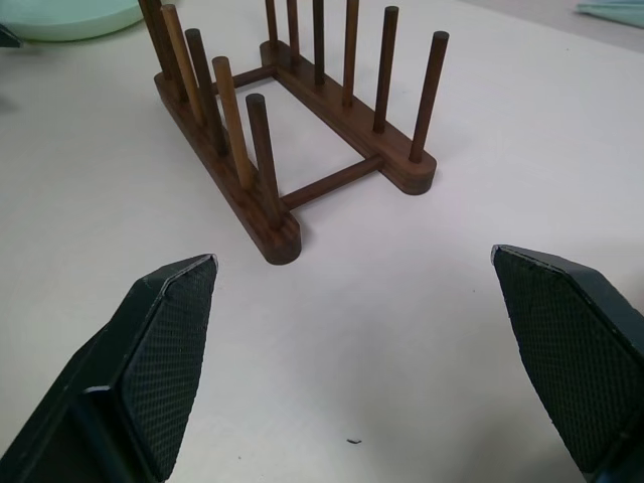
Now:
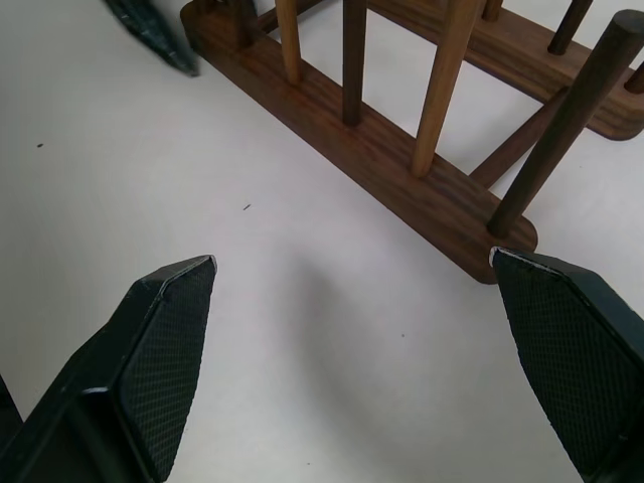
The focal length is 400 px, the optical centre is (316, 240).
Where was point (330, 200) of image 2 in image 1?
hidden
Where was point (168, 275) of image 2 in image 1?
on the gripper
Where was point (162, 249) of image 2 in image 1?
[39, 390]
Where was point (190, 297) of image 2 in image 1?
on the gripper
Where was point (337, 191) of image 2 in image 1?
hidden
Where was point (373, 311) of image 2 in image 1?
[223, 437]
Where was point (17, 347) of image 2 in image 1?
out of view
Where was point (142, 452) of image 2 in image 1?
on the gripper
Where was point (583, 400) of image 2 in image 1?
on the gripper
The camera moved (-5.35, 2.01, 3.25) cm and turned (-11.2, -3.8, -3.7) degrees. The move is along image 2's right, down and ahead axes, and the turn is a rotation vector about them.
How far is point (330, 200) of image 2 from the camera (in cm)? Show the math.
Match in image 1: hidden, so can't triangulate
Estimated depth ≈ 17.5 cm
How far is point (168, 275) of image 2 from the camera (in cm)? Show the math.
Match in image 1: it moves with the camera, so can't triangulate
Estimated depth ≈ 7.9 cm
